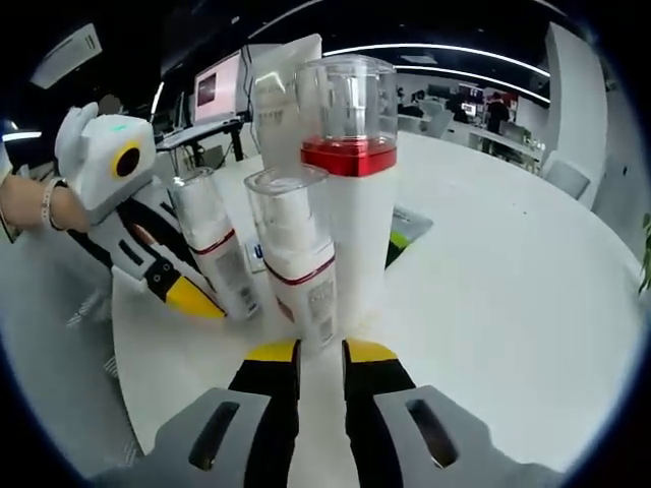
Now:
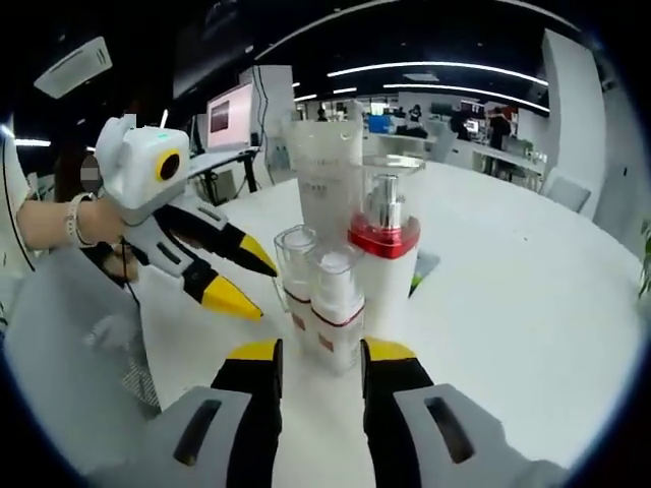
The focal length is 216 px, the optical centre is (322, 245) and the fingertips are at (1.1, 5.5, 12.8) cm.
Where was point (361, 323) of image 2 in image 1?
[332, 284]
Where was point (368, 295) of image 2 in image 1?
[337, 239]
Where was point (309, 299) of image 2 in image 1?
[262, 247]
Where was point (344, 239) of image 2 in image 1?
[299, 162]
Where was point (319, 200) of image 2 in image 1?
[276, 128]
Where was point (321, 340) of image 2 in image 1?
[280, 305]
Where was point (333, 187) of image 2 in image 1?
[289, 110]
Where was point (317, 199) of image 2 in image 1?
[274, 127]
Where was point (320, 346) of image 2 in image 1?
[280, 314]
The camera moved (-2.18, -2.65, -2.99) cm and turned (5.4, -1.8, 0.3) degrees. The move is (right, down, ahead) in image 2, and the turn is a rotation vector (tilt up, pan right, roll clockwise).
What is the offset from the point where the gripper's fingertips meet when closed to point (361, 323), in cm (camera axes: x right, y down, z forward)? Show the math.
Same point in image 1: (332, 284)
Lens distortion: too large to triangulate
Estimated depth ≈ 14.3 cm
Right of the camera ≈ 2.8 cm
Down from the camera ≈ 5.5 cm
Offset = (right, down, depth) - fingertips = (2.8, 5.5, 14.3) - (1.1, 5.5, 12.8) = (1.7, 0.0, 1.5) cm
Would closing now pinch that exact spot? no
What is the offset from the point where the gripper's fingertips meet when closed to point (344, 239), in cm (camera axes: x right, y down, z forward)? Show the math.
Same point in image 1: (299, 162)
Lens distortion: small
Without the rotation = (299, 162) rotated by (-5.4, 1.8, -0.3) degrees = (306, 185)
Shift in y = 185 - 239 = -54 px
Pixels from centre = 185 - 245 = -60 px
Depth = (focal length × move down - pixels from centre × move ahead) / shift = (216 × (-2.65) - (-60) × (-2.99)) / (-54) = (-572.4 - 179.4) / (-54) = -751.8 / (-54) = 13.9 cm
Right of the camera = (x - centre x) × depth / focal length = (344 - 322) × 13.9 / 216 = 1.4 cm
Down from the camera = (y - centre y) × depth / focal length = (239 - 245) × 13.9 / 216 = -0.4 cm
Offset = (right, down, depth) - fingertips = (1.4, -0.4, 13.9) - (1.1, 5.5, 12.8) = (0.3, -5.9, 1.1) cm
Would closing now pinch that exact spot? no
